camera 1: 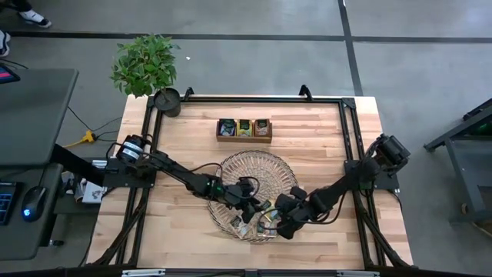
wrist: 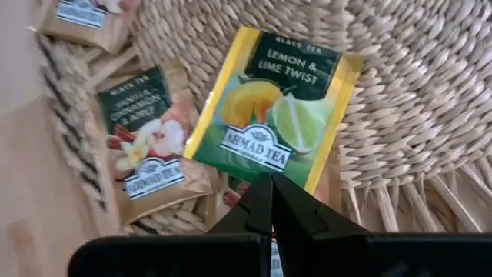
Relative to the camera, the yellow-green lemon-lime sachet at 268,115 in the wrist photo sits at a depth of 12.2 cm.
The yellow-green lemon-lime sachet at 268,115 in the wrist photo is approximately 6.5 cm in width.
